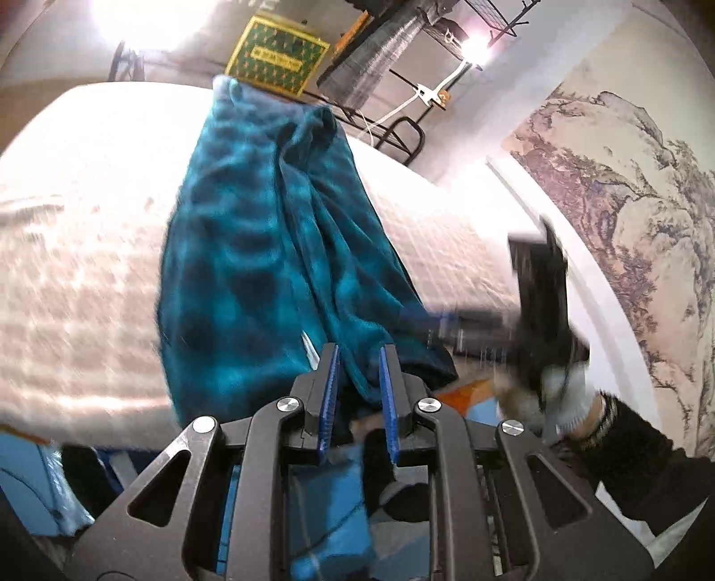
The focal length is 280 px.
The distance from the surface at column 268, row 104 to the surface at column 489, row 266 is 74.9 centimetres.
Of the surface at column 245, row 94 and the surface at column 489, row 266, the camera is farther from the surface at column 489, row 266.
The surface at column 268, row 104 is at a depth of 46.4 centimetres.
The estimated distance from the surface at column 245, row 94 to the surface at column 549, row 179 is 130.5 centimetres.
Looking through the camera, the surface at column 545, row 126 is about 99.0 centimetres away.
